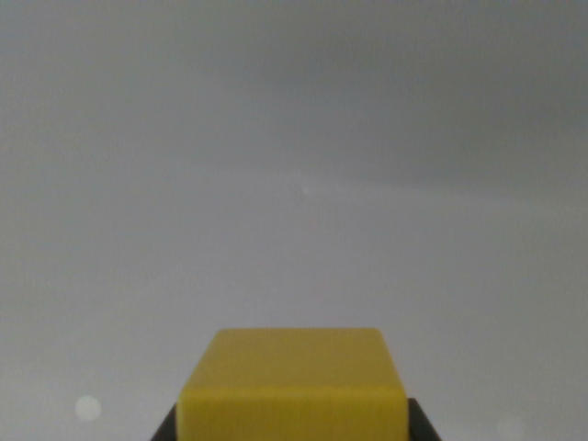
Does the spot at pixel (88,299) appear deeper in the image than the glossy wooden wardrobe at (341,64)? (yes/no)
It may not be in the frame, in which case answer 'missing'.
missing
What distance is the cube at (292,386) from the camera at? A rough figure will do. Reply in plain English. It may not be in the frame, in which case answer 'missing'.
By my estimate, the cube at (292,386) is 11 centimetres from the camera.
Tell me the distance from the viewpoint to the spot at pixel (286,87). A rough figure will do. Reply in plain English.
The spot at pixel (286,87) has a depth from the camera of 32 centimetres.
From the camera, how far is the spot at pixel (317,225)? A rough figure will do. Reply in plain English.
The range from the camera to the spot at pixel (317,225) is 33 centimetres.
